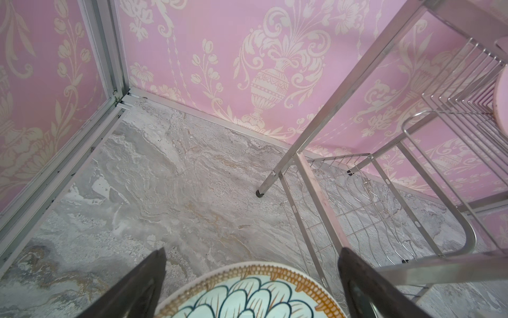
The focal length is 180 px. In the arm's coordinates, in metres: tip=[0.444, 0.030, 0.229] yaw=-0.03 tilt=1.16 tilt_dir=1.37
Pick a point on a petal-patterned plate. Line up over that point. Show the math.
Petal-patterned plate: at (249, 289)
Where the gripper would land: (226, 272)
Error right in the image ≈ 0.022 m
Error up in the image ≈ -0.008 m
Image right, in the arm's axes = (cos(yaw), sin(yaw)) = (cos(-0.03), sin(-0.03)) = (1.000, -0.030)
Image up, in the arm's axes = (-sin(yaw), cos(yaw)) = (0.030, 1.000)
Move = error right × image right + error up × image up = 0.022 × (1.000, -0.030) + (-0.008) × (0.030, 1.000) = (0.022, -0.009) m
Goal = tip + move = (0.444, 0.030) + (0.022, -0.009) = (0.466, 0.021) m
Length of the move = √(0.022² + (-0.009)²) = 0.024 m
Lined up before the move (within 0.02 m)? 0.024 ≥ 0.02, so no
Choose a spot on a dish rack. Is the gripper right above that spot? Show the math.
Dish rack: at (343, 210)
Where the gripper would land: (226, 272)
Error right in the image ≈ 0.327 m
Error up in the image ≈ 0.152 m
Image right, in the arm's axes = (cos(yaw), sin(yaw)) = (cos(-0.03), sin(-0.03)) = (1.000, -0.030)
Image up, in the arm's axes = (-sin(yaw), cos(yaw)) = (0.030, 1.000)
Move = error right × image right + error up × image up = 0.327 × (1.000, -0.030) + 0.152 × (0.030, 1.000) = (0.332, 0.142) m
Goal = tip + move = (0.444, 0.030) + (0.332, 0.142) = (0.776, 0.172) m
Length of the move = √(0.332² + 0.142²) = 0.361 m
Lined up (within 0.02 m)? 0.361 ≥ 0.02, so no
